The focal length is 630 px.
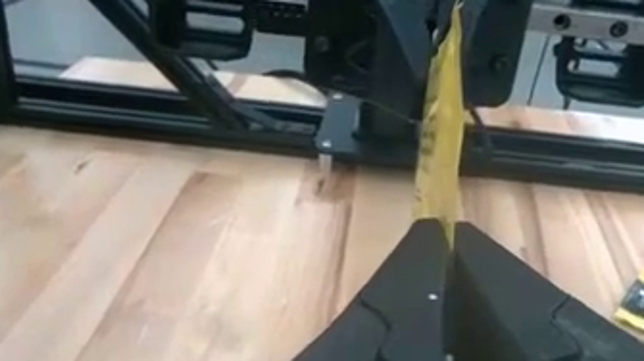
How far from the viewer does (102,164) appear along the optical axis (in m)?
0.543

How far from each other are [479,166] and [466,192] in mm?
37

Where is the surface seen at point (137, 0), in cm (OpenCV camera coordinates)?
(-15.5, -15.3, 53.9)

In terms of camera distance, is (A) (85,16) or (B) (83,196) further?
(A) (85,16)

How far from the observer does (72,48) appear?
300.5 centimetres

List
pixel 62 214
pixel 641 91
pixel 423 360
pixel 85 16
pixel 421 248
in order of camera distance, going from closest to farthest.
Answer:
1. pixel 423 360
2. pixel 421 248
3. pixel 641 91
4. pixel 62 214
5. pixel 85 16

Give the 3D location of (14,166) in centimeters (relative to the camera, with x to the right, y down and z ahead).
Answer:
(-24.9, -1.3, 53.6)

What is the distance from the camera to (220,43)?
0.744 ft

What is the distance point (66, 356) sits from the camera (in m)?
0.366

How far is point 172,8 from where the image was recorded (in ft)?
0.713

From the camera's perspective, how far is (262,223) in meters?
0.484

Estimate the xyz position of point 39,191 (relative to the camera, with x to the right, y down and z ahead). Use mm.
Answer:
(-215, 7, 505)

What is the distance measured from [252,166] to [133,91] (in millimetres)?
162

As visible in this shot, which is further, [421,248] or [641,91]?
[641,91]

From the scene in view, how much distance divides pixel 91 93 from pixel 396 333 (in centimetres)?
60.7

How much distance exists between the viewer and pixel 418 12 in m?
0.164

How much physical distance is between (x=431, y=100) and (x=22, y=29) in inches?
137.41

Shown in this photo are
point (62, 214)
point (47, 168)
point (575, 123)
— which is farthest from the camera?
point (575, 123)

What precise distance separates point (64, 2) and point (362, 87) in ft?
12.543

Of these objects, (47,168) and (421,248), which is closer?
(421,248)

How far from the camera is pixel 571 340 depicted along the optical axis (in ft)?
0.207

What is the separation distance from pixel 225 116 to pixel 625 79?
1.314ft

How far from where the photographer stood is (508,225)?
498 millimetres
